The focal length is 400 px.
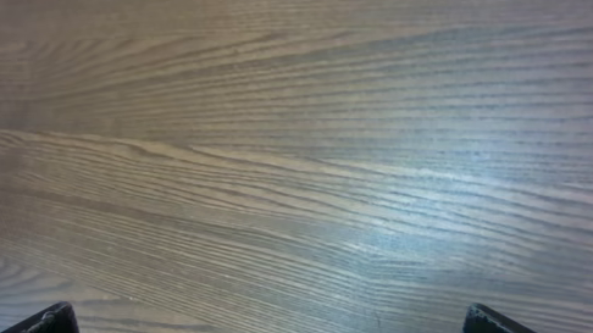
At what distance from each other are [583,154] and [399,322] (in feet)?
0.58

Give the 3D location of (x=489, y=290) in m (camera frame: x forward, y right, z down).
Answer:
(0.291, 0.138, 0.090)

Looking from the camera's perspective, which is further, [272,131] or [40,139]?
[40,139]

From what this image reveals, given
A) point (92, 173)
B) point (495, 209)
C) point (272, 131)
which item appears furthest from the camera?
point (92, 173)

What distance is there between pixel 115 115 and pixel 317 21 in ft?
0.80

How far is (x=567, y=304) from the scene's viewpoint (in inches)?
10.87

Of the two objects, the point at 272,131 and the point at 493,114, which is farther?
the point at 272,131

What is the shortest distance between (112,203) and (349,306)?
0.27 meters

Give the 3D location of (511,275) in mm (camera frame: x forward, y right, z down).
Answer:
(289, 152, 77)

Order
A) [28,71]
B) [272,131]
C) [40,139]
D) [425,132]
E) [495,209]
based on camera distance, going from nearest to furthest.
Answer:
[495,209] < [425,132] < [272,131] < [40,139] < [28,71]

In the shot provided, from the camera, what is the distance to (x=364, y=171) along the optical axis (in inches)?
13.24

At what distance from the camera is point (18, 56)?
1.672 ft

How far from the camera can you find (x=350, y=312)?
31.7cm

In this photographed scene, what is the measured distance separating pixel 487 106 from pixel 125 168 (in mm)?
351

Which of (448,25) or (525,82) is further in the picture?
(448,25)

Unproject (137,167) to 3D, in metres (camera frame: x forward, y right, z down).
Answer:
(0.411, -0.171, 0.001)

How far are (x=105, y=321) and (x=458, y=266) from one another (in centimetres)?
33.9

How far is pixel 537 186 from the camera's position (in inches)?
11.65

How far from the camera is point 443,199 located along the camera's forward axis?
0.31 meters

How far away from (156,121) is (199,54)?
84 mm

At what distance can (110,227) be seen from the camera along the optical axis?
0.41m

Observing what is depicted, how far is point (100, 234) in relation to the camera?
0.41 m

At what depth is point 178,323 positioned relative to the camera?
0.36m
